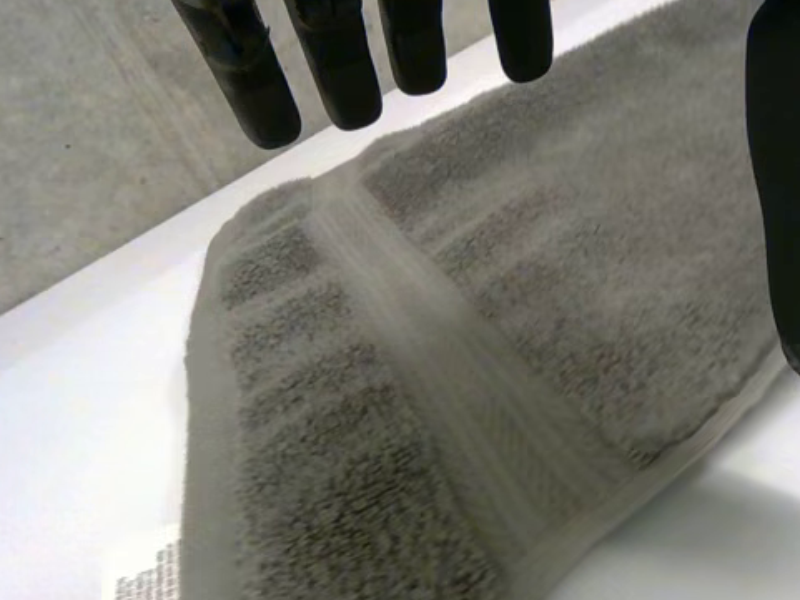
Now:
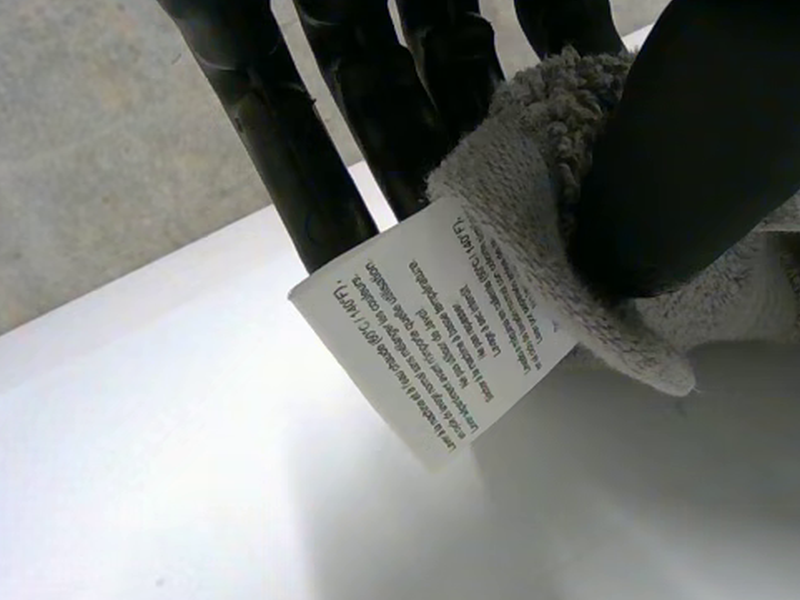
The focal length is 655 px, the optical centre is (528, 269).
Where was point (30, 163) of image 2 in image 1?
out of view
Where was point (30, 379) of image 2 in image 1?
out of view
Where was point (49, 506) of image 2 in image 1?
out of view
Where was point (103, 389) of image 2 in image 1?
out of view
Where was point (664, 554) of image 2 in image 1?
out of view
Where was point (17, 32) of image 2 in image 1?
out of view
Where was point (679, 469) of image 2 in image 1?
out of view
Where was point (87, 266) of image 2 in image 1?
out of view
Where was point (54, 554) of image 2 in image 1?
out of view
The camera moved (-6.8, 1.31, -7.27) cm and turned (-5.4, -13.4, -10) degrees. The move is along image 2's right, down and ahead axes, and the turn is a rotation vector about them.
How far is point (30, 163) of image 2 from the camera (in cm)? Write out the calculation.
Same point in image 1: out of view, so can't triangulate
Depth by eye: about 55.0 cm
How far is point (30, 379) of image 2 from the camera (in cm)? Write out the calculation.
Same point in image 1: out of view, so can't triangulate
Depth by eye: about 45.0 cm
